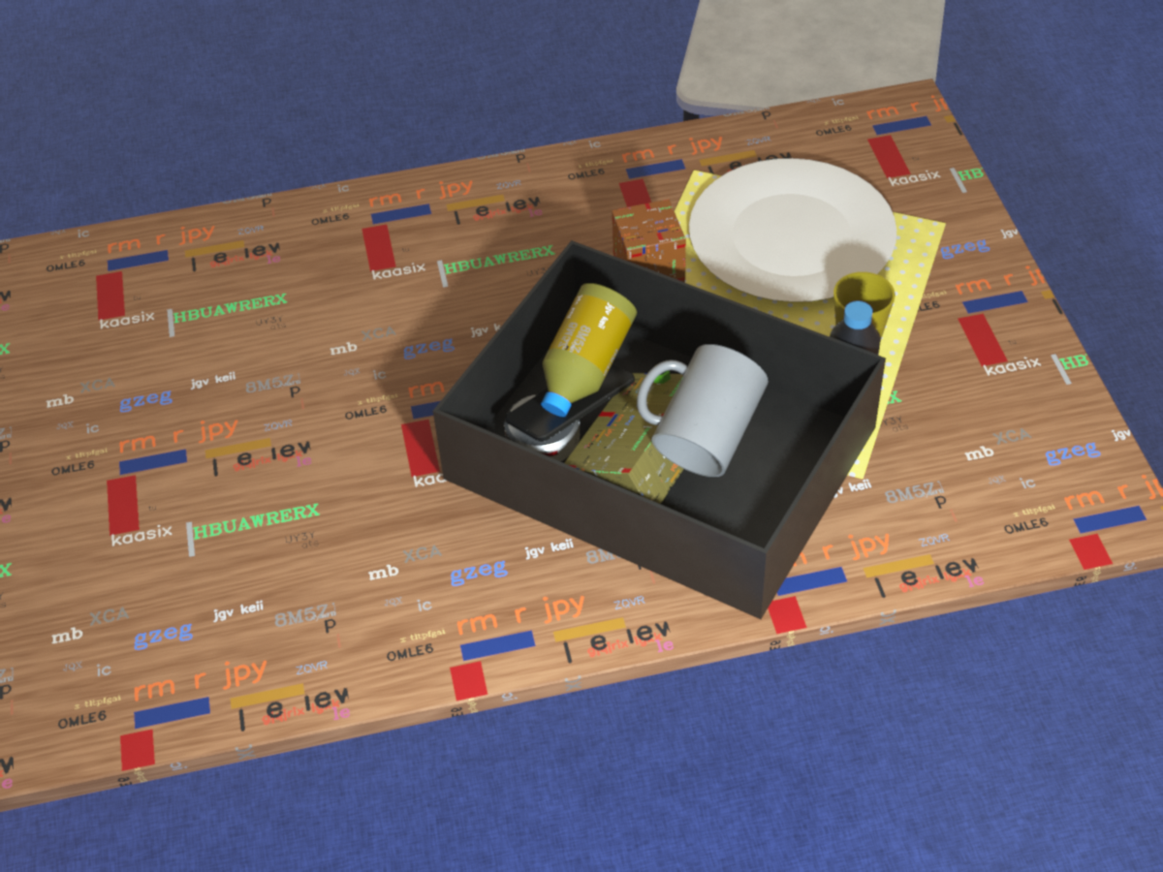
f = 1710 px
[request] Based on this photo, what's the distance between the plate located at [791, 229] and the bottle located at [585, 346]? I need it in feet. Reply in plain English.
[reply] Straight-line distance, the plate located at [791, 229] to the bottle located at [585, 346]: 1.4 feet.
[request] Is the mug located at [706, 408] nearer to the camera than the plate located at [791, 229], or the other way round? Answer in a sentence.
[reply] Of the plate located at [791, 229] and the mug located at [706, 408], the one in front from the camera's view is the mug.
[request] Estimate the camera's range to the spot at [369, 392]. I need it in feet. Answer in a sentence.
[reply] From where the picture was taken, the spot at [369, 392] is about 6.7 feet away.
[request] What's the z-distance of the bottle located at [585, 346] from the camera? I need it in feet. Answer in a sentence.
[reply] In this image, the depth of the bottle located at [585, 346] is roughly 6.1 feet.
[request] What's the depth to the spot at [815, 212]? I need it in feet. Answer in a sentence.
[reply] From where the picture was taken, the spot at [815, 212] is about 7.2 feet away.
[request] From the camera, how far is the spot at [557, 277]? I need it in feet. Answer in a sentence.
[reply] The distance from the camera to the spot at [557, 277] comes out to 6.6 feet.
